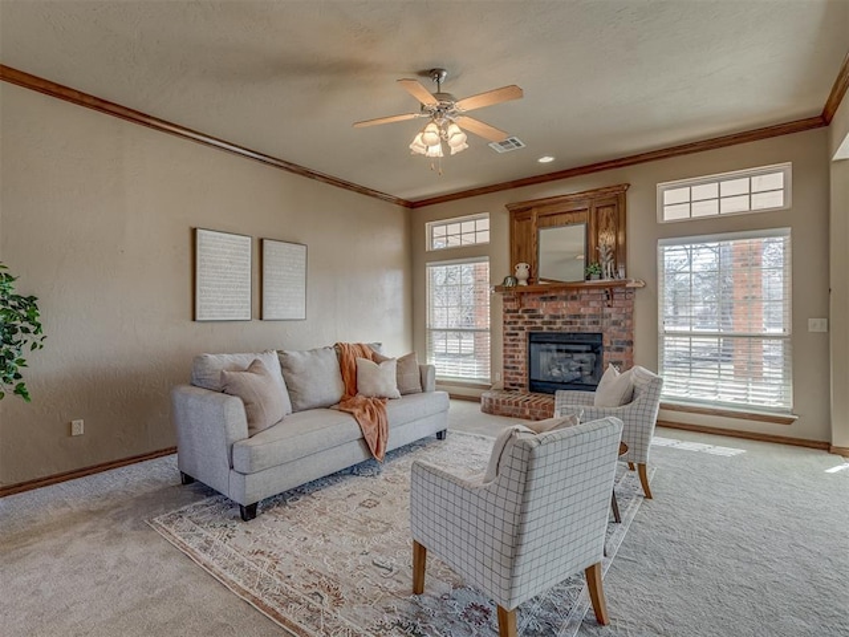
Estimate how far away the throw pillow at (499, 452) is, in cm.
156.6
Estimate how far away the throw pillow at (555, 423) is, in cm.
172.9
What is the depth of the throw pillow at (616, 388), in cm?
309.8
